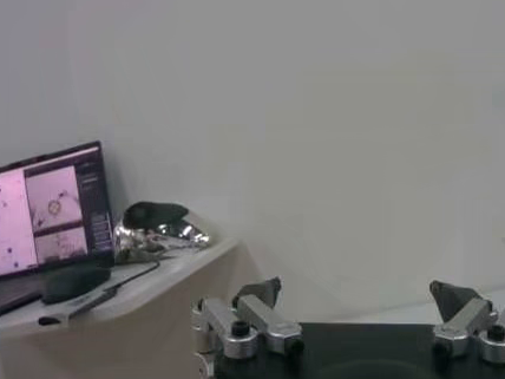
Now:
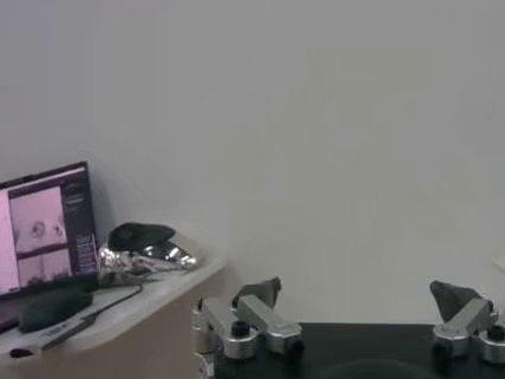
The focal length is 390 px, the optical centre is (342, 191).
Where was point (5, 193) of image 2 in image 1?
[20, 172]
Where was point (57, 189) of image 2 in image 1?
[71, 168]
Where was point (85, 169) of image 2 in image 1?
[99, 148]
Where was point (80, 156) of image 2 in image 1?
[94, 136]
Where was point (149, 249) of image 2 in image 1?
[163, 227]
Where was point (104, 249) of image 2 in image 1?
[119, 227]
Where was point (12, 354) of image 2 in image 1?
[40, 322]
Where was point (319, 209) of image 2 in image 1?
[329, 189]
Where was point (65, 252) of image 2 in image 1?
[81, 229]
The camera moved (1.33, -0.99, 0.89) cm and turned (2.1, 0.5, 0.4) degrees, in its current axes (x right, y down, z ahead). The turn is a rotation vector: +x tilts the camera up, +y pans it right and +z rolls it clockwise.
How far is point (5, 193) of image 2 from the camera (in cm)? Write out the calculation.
Same point in image 1: (20, 172)
Lens distortion: too large to triangulate
Depth by eye ≈ 79.0 cm
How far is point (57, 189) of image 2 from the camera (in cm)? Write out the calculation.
Same point in image 1: (71, 168)
Lens distortion: small
Corrected for the turn = (71, 168) rotated by (-2.1, -0.5, -0.4) degrees = (66, 184)
Shift in x = 66 − 57 = 9 px, too small to triangulate
Depth by eye ≈ 77.1 cm
